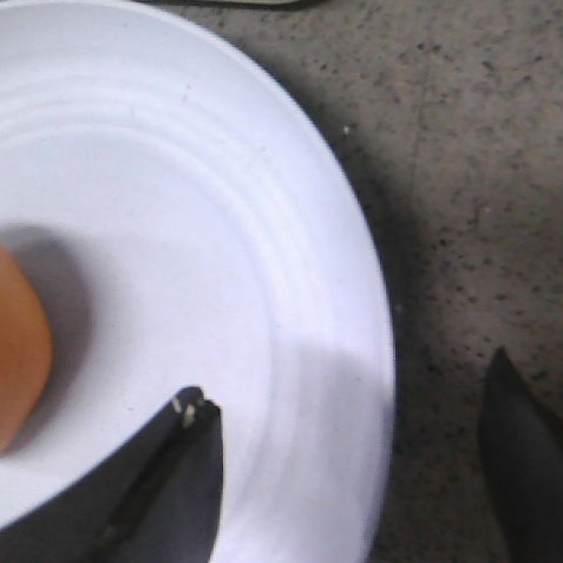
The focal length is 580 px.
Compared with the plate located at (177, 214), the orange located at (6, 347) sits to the left in the photo.
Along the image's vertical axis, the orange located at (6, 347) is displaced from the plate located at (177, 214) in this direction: down.
